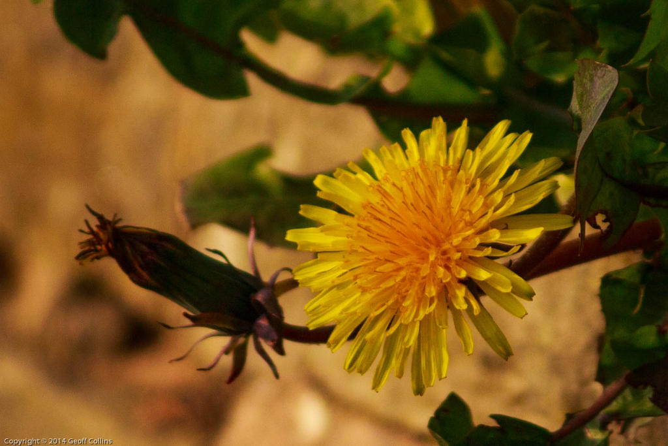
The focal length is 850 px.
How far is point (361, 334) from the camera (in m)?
0.108
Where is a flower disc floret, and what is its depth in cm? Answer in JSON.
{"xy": [422, 248], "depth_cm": 10.5}
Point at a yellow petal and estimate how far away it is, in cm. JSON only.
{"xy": [491, 332], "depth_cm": 10.4}
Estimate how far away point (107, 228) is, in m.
0.111
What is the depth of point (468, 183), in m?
0.103
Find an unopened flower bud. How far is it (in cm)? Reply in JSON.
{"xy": [194, 284], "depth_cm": 11.2}
